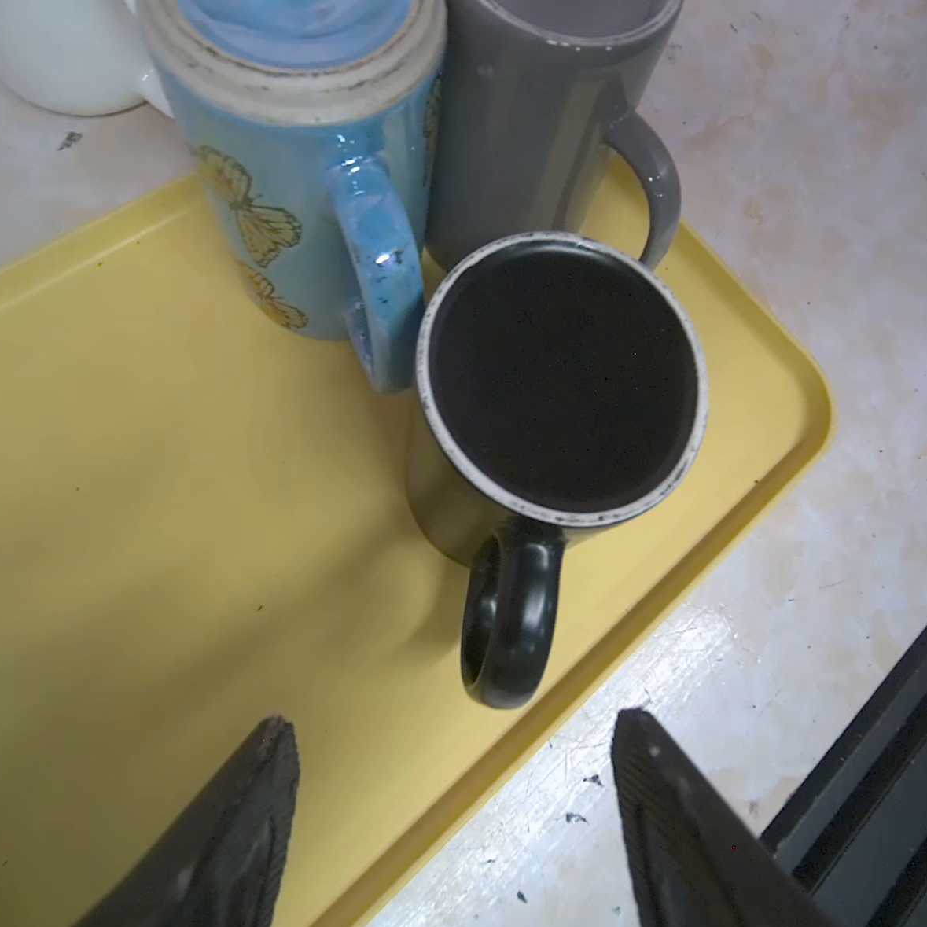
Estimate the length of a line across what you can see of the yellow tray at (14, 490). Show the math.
Actual span ~ 27.5 cm
Opposite edges: (143, 196), (463, 825)
Apparent span = sqrt((463 - 143)**2 + (825 - 196)**2) = 706 px
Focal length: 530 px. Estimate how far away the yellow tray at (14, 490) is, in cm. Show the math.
Depth = focal length * actual span / apparent span = 530 * 27.5 / 706 = 20.6 cm
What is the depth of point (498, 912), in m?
0.187
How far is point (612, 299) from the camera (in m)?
0.149
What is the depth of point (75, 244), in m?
0.228
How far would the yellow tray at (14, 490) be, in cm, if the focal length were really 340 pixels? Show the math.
Depth = focal length * actual span / apparent span = 340 * 27.5 / 706 = 13.2 cm
